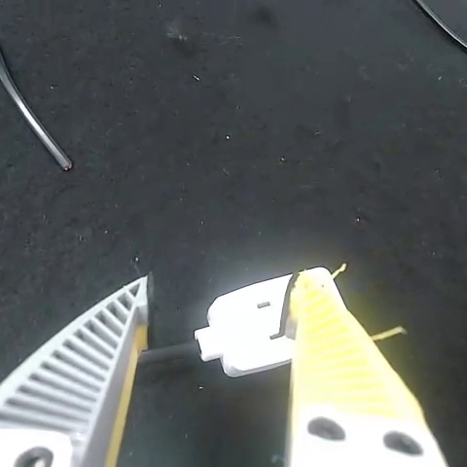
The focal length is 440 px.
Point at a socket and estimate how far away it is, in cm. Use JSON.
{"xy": [251, 336], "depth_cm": 15.4}
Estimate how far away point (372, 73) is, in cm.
24.6
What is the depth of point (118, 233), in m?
0.186
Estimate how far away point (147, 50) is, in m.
0.233
